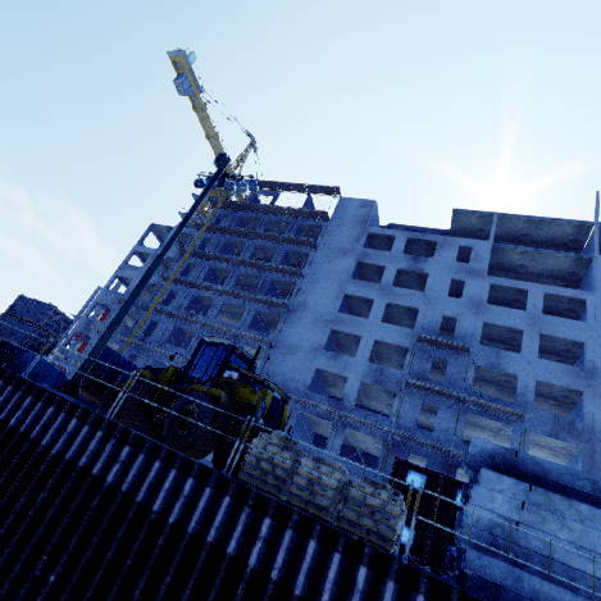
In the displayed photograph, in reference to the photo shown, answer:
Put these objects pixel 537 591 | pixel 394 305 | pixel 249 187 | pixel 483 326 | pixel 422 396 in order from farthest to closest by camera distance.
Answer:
pixel 394 305 > pixel 483 326 > pixel 422 396 > pixel 249 187 > pixel 537 591

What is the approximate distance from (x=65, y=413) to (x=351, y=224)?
123ft

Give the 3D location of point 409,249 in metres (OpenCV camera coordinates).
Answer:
(11.40, -5.67, 44.56)

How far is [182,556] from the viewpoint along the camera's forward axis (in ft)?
28.7

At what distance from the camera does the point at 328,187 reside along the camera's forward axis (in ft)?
154

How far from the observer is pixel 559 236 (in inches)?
1629

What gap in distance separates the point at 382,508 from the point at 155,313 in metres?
38.8

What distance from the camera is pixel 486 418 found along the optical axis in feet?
104

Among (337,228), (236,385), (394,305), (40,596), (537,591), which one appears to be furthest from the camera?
(337,228)

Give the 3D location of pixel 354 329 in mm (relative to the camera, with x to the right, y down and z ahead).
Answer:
(4663, 2472, 37853)

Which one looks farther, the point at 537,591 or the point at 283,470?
the point at 283,470

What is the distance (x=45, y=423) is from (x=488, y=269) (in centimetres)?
4148

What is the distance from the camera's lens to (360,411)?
3383 centimetres

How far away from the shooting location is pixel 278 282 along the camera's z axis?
4443cm

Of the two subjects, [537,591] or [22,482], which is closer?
[537,591]

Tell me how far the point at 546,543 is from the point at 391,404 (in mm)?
30759

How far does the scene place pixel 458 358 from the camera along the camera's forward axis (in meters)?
34.6

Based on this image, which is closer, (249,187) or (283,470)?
(283,470)

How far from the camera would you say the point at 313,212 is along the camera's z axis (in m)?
45.2

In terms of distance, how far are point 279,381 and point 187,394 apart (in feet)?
76.0

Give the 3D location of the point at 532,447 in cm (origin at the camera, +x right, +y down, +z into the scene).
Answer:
(1768, 1115, 3440)

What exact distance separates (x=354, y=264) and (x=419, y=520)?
2455cm

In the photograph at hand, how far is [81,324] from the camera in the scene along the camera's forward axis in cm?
4537
